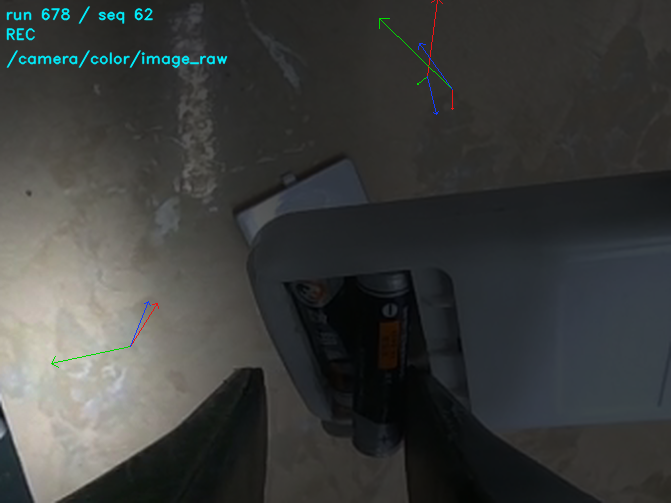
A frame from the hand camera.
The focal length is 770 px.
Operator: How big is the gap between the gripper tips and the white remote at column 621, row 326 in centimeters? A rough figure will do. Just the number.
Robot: 5
